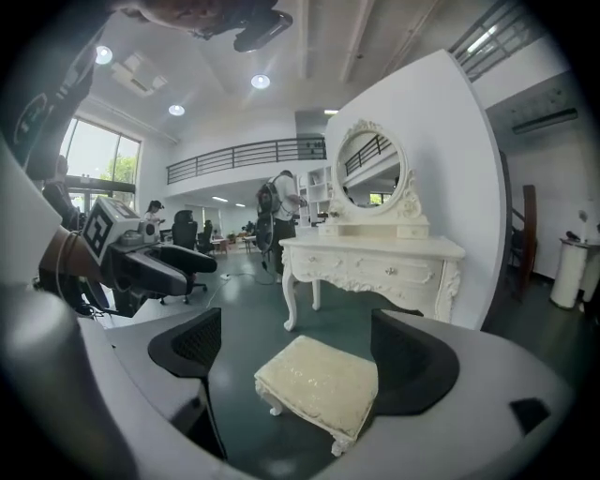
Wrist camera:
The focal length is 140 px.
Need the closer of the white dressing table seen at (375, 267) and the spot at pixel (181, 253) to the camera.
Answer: The spot at pixel (181, 253)
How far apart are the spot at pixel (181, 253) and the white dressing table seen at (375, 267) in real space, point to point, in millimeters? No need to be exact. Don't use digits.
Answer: Six hundred forty-two millimetres
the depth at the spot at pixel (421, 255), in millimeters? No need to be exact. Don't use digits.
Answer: Four hundred thirty millimetres
